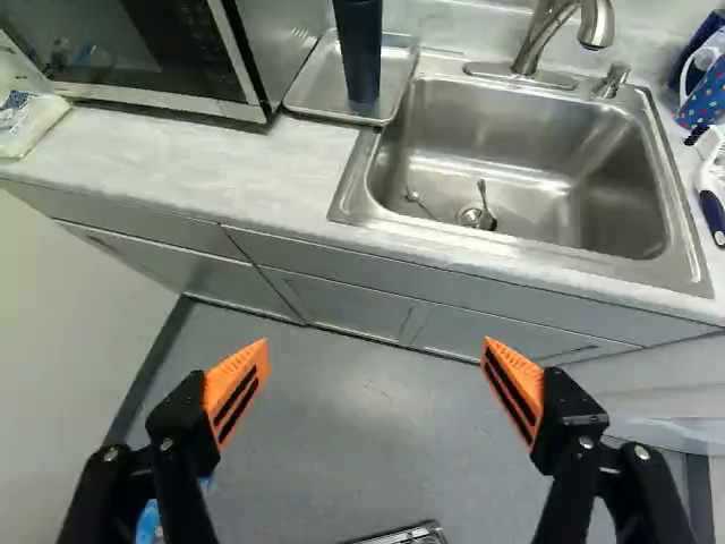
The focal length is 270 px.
Depth ordering question: point x=322, y=452 in front of point x=129, y=229 relative to the camera?
Answer:
No
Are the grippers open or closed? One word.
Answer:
Open
Distance of the tray located at x=320, y=87 from the lens?
Answer:
Close to 616 millimetres.
Is it point x=220, y=328 or point x=133, y=274 that's farther from the camera?
Answer:
Point x=220, y=328 is the farther one.
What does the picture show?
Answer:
Two orange-tipped gripper fingers are in front of a light countertop with a metal sink, a faucet, a microwave-like appliance and gray cabinets below.
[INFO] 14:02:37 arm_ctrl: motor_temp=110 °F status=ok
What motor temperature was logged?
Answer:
The logged motor temperature was 110 °F.
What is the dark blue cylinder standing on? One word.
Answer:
Tray
Check whether point x=564, y=521 lies at a greater depth than the counter located at x=225, y=149.
Answer:
No
